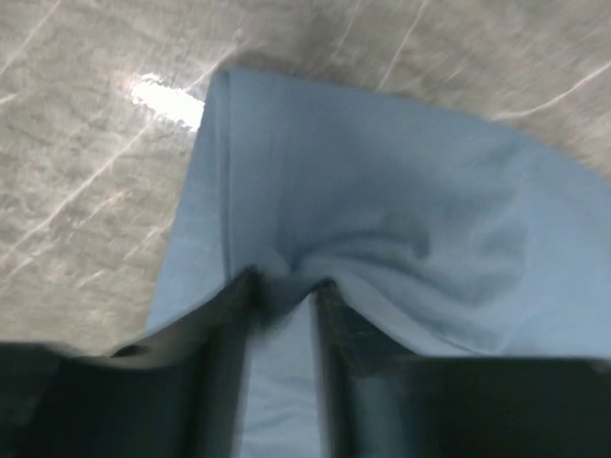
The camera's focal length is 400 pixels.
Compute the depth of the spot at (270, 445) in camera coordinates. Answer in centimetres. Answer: Maybe 28.1 cm.
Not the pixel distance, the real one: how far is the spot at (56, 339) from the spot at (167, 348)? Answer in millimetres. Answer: I get 198 mm.
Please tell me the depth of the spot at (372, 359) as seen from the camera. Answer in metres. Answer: It's roughly 0.071 m from the lens.
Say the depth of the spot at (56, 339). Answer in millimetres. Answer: 229 mm or so.
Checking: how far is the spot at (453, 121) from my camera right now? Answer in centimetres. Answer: 17.3 cm or so.
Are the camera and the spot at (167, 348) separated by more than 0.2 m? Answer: no
